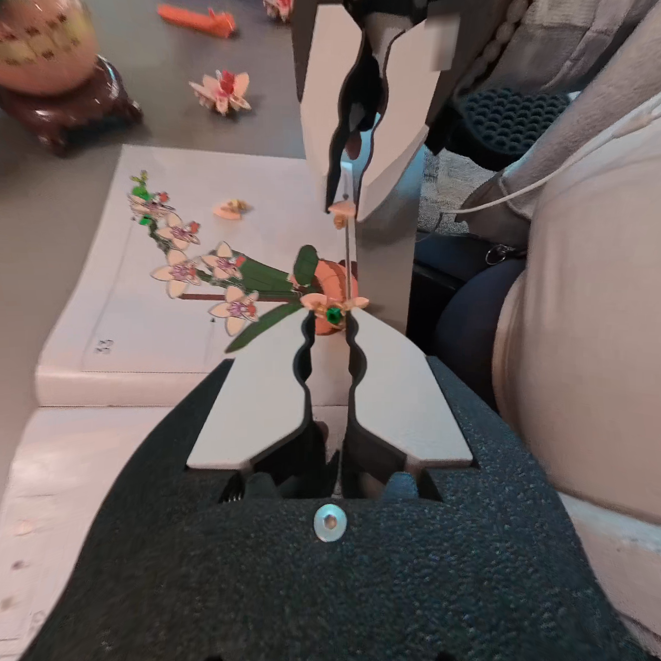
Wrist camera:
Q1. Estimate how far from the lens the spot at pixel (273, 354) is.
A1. approx. 9.6cm

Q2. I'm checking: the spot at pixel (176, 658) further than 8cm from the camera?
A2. no

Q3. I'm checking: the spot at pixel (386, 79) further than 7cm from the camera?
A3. yes

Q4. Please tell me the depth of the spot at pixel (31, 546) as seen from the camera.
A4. approx. 12.9cm

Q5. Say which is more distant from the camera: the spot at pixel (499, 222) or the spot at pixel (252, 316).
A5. the spot at pixel (499, 222)

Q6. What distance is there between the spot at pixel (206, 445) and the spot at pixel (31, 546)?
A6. approx. 14.5cm

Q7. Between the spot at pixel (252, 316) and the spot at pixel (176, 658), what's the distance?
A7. approx. 15.4cm

